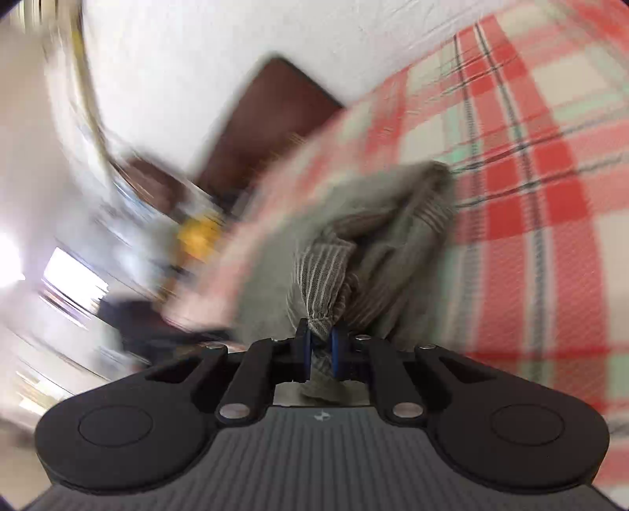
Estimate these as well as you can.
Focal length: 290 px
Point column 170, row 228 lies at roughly 161.4cm from the camera.
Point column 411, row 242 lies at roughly 18.1cm from the camera.
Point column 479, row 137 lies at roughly 25.4cm from the camera.
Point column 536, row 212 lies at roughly 16.6cm from the camera.
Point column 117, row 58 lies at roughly 67.7cm from the camera.
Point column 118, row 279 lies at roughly 214.5cm from the camera.
